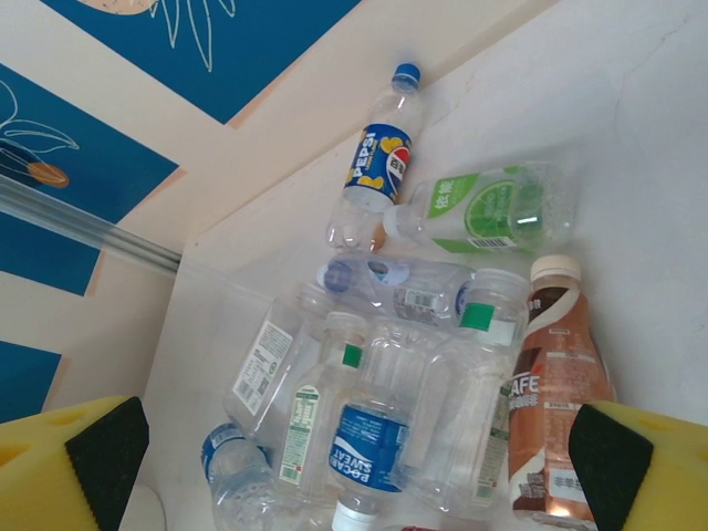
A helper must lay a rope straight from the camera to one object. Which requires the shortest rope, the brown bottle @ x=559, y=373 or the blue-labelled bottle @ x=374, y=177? the brown bottle
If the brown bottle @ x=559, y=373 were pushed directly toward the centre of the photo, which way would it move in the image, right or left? left
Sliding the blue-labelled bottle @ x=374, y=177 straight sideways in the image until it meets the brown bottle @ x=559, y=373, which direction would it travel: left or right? right
